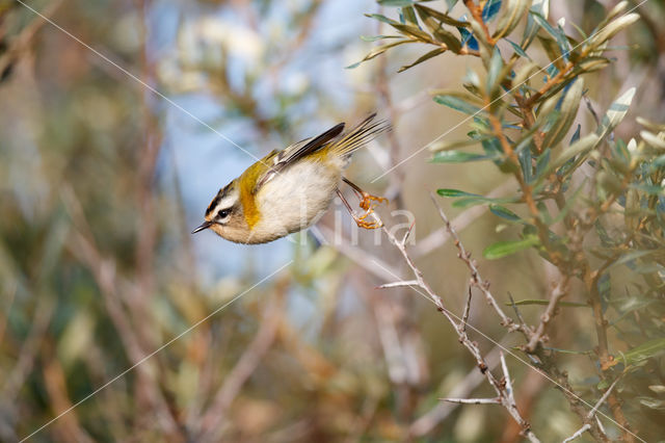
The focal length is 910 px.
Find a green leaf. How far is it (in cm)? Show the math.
Location: (548, 302)
Endpoints: (506, 303), (589, 306)
Apparent size = sqrt((589 - 506)^2 + (306 - 303)^2) = 83 px
True size ≈ 3.8 cm
Depth = focal length * true size / apparent size = 910 * 3.8 / 83 = 41.7 cm
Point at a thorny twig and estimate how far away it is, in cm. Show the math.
Location: (479, 279)
Endpoints: (430, 194), (527, 339)
Apparent size = sqrt((527 - 430)^2 + (339 - 194)^2) = 174 px
True size ≈ 7.7 cm
Depth = focal length * true size / apparent size = 910 * 7.7 / 174 = 40.3 cm
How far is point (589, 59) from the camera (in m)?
0.407
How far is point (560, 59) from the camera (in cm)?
41.5
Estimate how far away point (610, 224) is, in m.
0.434
